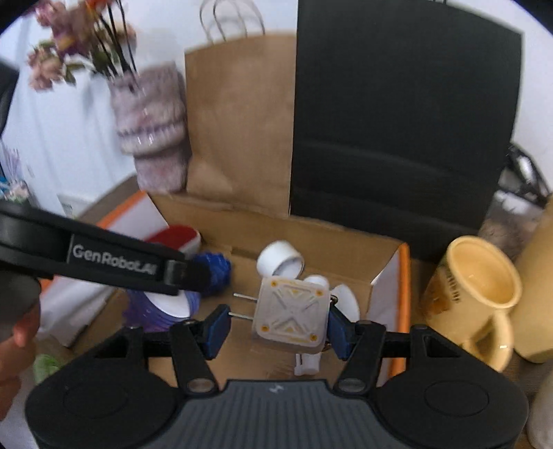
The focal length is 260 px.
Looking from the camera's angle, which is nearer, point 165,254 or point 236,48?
point 165,254

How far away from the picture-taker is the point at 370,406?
0.048 m

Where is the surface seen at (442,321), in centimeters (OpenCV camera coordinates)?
(16.6, 7.3, 21.3)

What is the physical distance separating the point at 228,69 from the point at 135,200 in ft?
0.743

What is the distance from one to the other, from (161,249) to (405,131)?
0.256 m

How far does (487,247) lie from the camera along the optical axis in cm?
21.5

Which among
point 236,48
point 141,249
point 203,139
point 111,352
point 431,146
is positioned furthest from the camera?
point 203,139

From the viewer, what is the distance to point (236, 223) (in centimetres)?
29.7

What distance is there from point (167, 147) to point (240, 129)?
5.74 inches

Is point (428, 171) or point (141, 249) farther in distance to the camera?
point (428, 171)

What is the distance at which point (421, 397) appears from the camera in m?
0.046

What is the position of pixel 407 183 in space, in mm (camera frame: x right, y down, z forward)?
(149, -76, 264)

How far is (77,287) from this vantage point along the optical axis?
19.3cm

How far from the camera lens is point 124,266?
0.104m

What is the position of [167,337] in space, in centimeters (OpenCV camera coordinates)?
(-4.1, 3.3, 8.5)

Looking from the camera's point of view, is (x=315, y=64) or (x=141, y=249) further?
(x=315, y=64)

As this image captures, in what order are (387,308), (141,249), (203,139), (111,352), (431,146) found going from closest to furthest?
(111,352), (141,249), (387,308), (431,146), (203,139)

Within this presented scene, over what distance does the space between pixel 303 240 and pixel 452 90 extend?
233 millimetres

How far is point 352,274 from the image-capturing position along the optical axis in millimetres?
277

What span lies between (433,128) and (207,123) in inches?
12.75

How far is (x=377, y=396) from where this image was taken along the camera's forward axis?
0.163 ft

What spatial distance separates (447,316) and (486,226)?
15.1cm

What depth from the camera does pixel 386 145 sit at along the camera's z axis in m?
0.248
